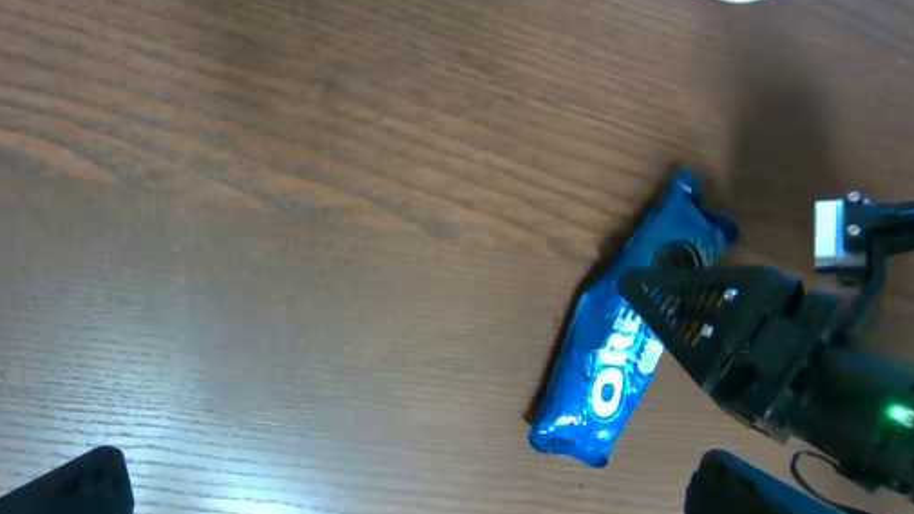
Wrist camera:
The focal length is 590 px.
The arm's lateral step to align the jaws with the blue packet at <612, 348> is 121 mm to the right.
The range from the camera to the blue packet at <612, 348> is 345 mm.
